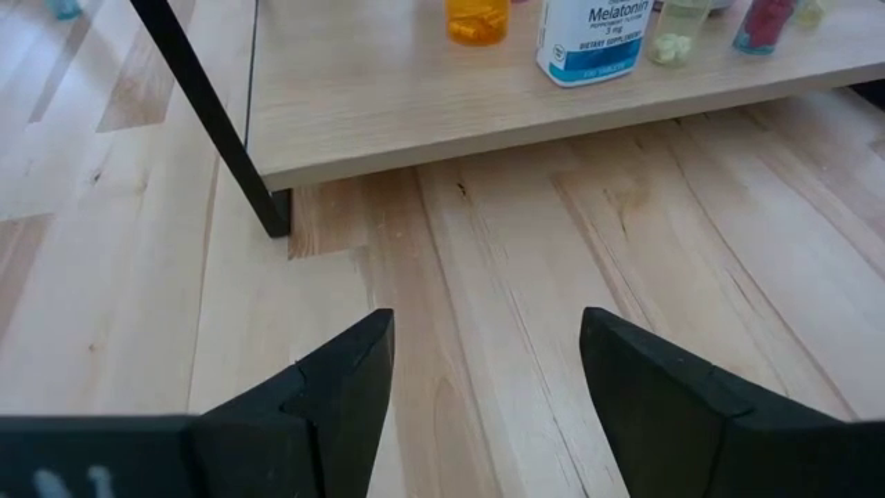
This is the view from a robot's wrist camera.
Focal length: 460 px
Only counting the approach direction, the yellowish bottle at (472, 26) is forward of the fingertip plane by two hundred five millimetres.
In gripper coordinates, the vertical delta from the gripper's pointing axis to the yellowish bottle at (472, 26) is eighty-six millimetres up.
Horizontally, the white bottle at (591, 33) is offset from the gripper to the right.
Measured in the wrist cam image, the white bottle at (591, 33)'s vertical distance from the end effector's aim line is seventy-seven millimetres up.
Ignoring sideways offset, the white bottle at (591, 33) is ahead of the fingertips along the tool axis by one hundred forty-five millimetres.
